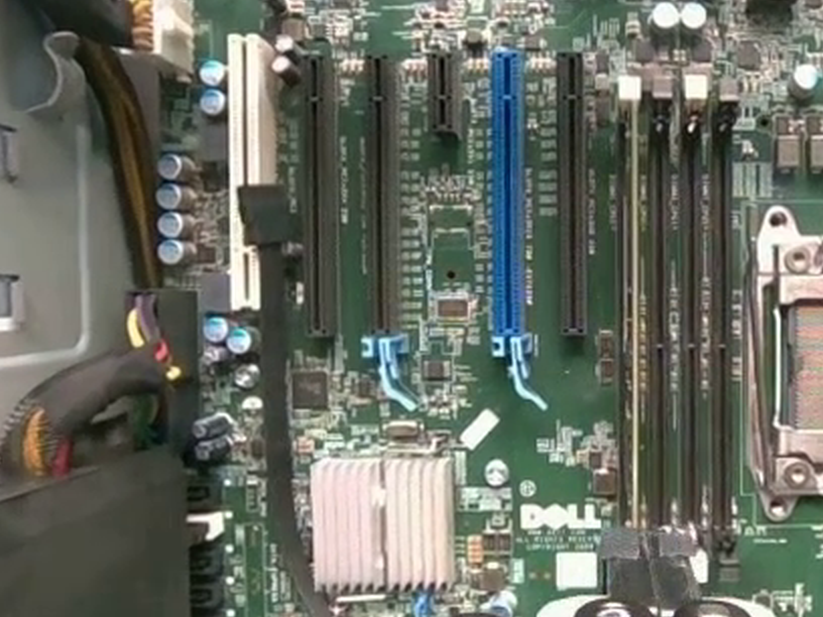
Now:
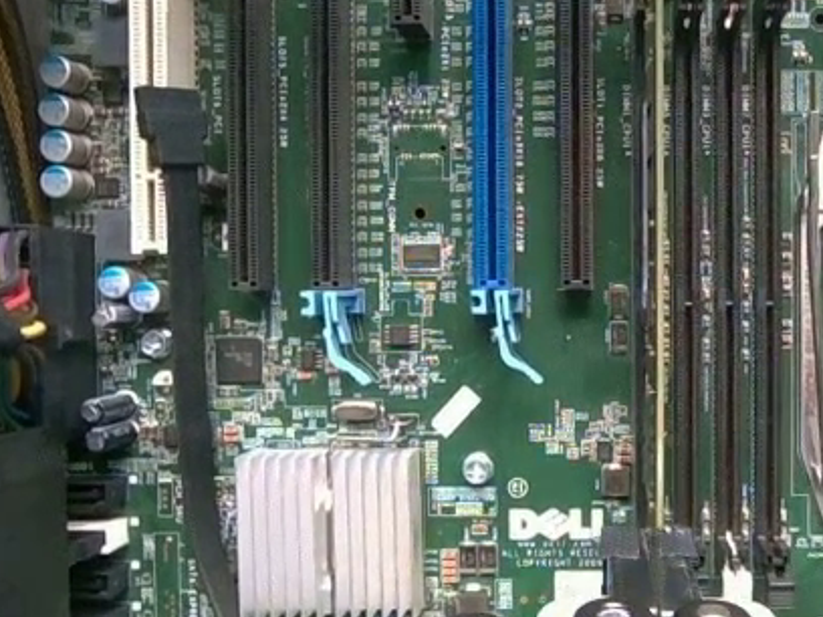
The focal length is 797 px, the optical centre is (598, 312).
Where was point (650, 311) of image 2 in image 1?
[629, 353]
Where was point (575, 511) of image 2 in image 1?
[572, 506]
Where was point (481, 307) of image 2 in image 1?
[499, 351]
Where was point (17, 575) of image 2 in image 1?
[158, 554]
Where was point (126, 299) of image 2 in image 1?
[224, 343]
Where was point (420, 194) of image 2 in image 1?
[451, 260]
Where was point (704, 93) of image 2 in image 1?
[673, 181]
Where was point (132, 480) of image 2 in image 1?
[226, 483]
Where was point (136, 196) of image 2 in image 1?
[235, 265]
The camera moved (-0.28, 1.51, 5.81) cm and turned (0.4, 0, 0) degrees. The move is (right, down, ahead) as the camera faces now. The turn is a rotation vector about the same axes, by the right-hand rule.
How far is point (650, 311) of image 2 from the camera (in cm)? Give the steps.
In image 1: (629, 353)
Lens distortion: small
Corrected for the turn = (629, 353) rotated by (-0.4, 0, 0) degrees = (629, 359)
Disparity in y = 359 − 311 = 48 px
Pixels from centre = 359 − 312 = 47 px
Depth = (focal length × move down − pixels from centre × move ahead) / disparity = (797 × 1.51 − 47 × 5.81) / 48 = (1203.47 − 273.07) / 48 = 930.4 / 48 = 19.4 cm
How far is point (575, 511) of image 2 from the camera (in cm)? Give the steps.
In image 1: (572, 506)
Lens distortion: small
Corrected for the turn = (572, 506) rotated by (-0.4, 0, 0) degrees = (572, 512)
Disparity in x = 572 − 575 = -3 px, too small to triangulate
Depth by eye ≈ 20.4 cm
